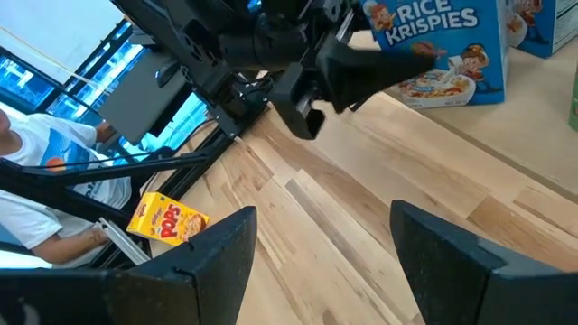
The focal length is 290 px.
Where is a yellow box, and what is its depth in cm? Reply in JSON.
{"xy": [165, 221], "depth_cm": 51.2}
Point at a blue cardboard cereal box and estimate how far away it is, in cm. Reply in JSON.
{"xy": [543, 40], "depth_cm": 36.2}
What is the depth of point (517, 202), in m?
0.312
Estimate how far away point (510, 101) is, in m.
0.371
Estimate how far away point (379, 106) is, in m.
0.490
